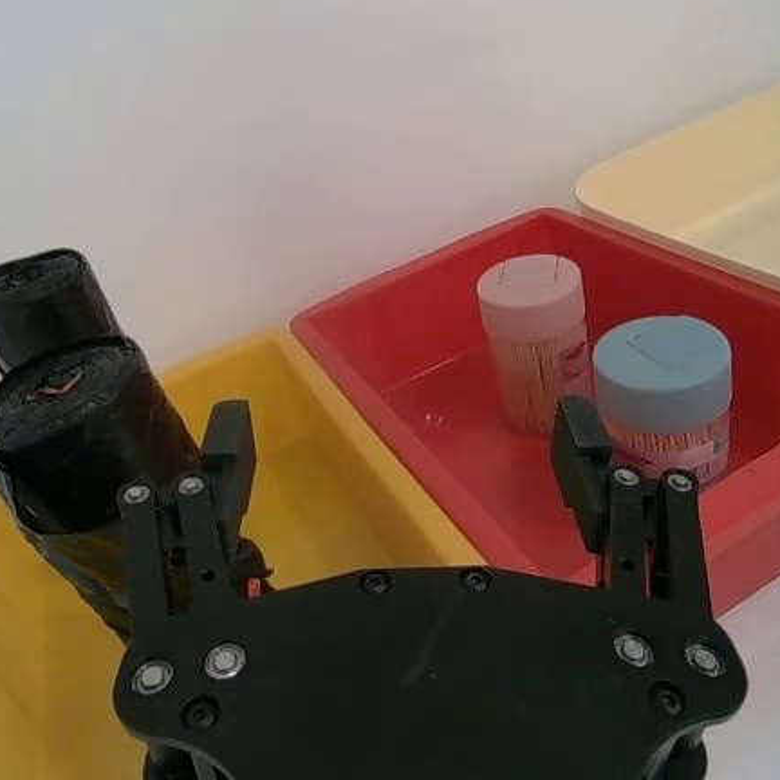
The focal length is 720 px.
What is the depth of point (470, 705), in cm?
9.4
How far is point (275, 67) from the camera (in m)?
0.416
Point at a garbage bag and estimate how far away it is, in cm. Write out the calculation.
Location: (73, 455)
Opposite edges: (21, 531), (186, 430)
Size in pixels = sqrt((186 - 21)^2 + (531 - 430)^2) = 193 px
Actual size ≈ 5.0 cm
Depth = focal length * actual size / size in pixels = 720 * 5.0 / 193 = 18.7 cm
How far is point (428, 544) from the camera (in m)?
0.242
